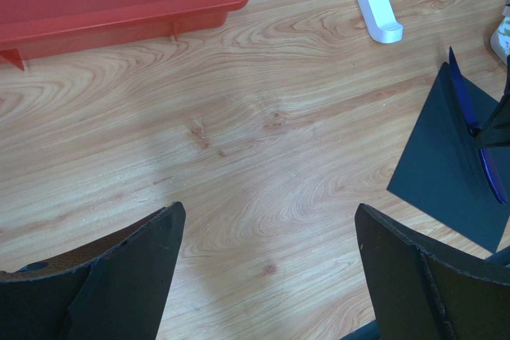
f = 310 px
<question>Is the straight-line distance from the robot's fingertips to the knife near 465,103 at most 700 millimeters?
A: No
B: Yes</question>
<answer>B</answer>
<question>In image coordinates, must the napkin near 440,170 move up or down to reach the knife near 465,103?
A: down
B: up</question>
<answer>B</answer>
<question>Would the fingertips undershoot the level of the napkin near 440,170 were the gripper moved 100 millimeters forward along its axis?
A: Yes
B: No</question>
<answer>A</answer>
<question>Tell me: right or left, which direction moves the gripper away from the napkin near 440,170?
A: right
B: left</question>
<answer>B</answer>
